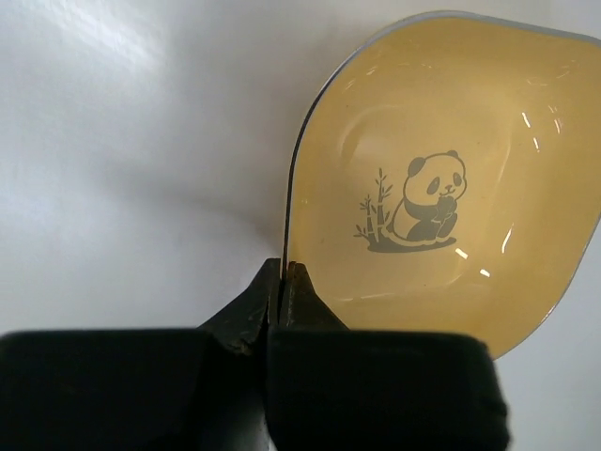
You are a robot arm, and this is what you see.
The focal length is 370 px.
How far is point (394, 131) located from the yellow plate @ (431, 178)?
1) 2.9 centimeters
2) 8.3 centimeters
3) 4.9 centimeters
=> 1
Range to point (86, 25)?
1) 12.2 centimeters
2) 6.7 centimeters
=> 1
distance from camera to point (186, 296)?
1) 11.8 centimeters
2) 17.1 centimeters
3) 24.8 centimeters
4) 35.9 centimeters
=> 2
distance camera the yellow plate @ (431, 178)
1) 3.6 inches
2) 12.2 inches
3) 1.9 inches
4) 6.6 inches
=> 4
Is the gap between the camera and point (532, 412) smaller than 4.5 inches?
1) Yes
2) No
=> 2
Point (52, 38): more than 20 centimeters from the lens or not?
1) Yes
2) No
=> 2
